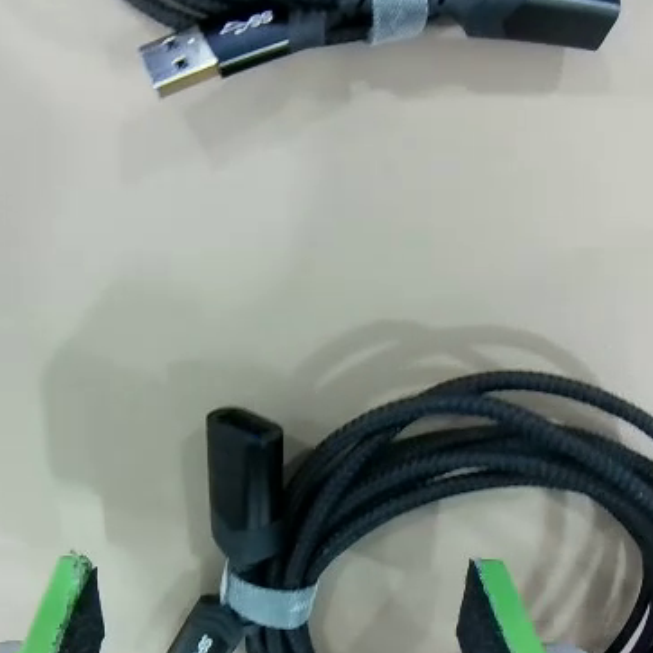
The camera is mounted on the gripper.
Q: How wide does the hand have to open to take the black socket at (x=240, y=464) (inches)? Tell me briefly.
A: Close to 0.6 inches.
Q: Whats the length of the black socket at (x=240, y=464)
I need it in inches. Tell me briefly.
A: Roughly 1.4 inches at its longest.
Q: Distance from the black socket at (x=240, y=464) to the grey strap at (x=267, y=601) (inches)? Tell me briefly.
A: I get 1.4 inches.
